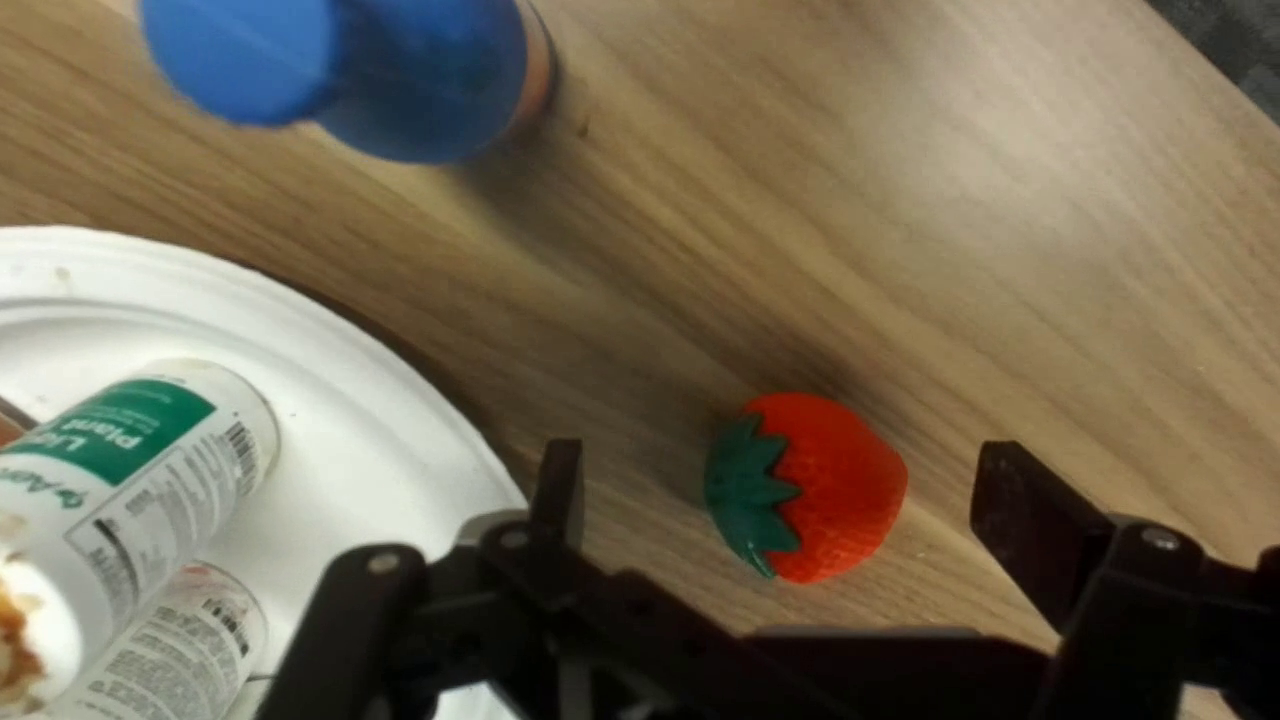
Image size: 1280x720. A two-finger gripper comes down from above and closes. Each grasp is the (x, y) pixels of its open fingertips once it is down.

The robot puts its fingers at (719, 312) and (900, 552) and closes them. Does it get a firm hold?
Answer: Yes

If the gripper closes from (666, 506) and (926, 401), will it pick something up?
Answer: Yes

